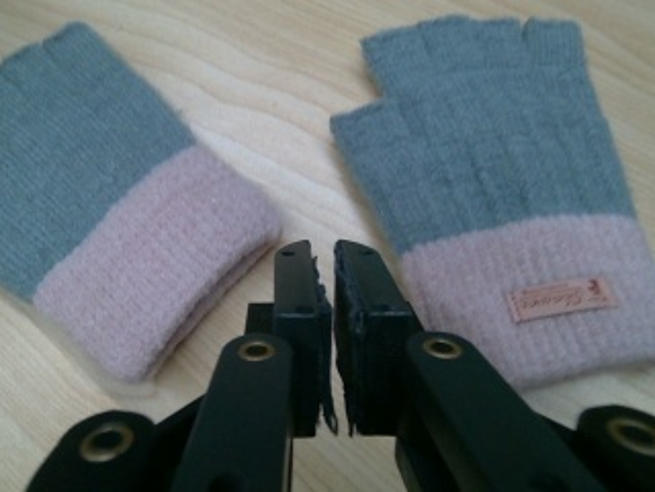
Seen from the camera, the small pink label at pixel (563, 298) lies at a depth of 14.4 centimeters.
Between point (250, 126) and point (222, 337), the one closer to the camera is point (222, 337).
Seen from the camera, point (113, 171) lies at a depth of 16.5 centimeters.
